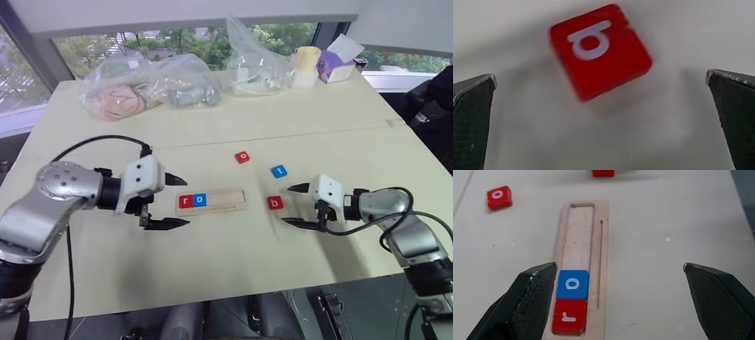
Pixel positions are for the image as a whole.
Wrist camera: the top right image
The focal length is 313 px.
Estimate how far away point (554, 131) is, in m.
0.114
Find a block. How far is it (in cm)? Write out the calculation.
Location: (600, 51)
Endpoints: (582, 15), (618, 85)
Size in pixels = √((618 − 582)² + (85 − 15)²) = 79 px
Real size ≈ 3.2 cm
Distance = focal length × real size ÷ size in pixels = 313 × 3.2 ÷ 79 = 12.7 cm
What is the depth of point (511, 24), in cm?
13.1
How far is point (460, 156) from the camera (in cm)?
7.3
